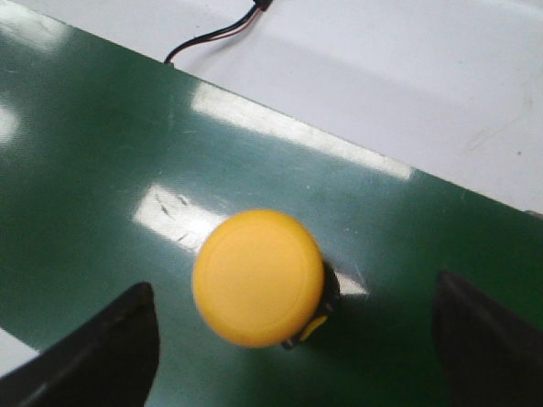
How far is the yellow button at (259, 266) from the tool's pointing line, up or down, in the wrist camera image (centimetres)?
Up by 0.6 cm.

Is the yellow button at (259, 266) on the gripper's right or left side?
Left.

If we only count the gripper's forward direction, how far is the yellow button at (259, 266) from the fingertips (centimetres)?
1.3 cm.

